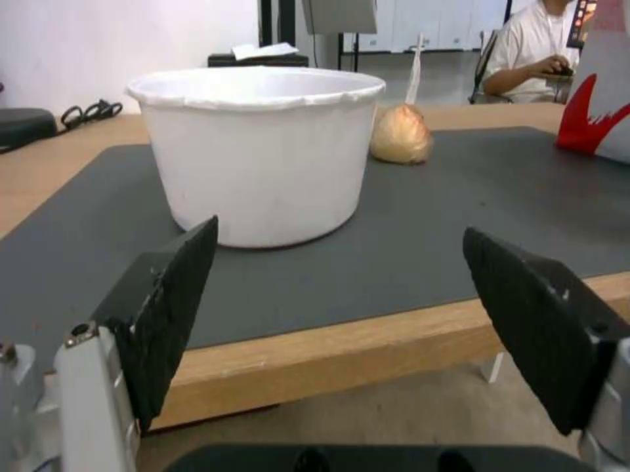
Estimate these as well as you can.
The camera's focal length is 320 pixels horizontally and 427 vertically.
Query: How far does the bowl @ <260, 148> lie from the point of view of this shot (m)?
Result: approx. 0.228 metres
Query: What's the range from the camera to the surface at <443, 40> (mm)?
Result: approx. 2889 millimetres
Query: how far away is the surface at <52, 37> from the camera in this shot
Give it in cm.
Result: approx. 64.0 centimetres
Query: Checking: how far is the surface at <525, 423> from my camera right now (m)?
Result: approx. 1.081 metres
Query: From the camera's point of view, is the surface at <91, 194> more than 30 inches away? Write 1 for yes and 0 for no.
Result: 0
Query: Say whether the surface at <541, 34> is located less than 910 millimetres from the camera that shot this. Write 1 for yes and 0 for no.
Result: 0
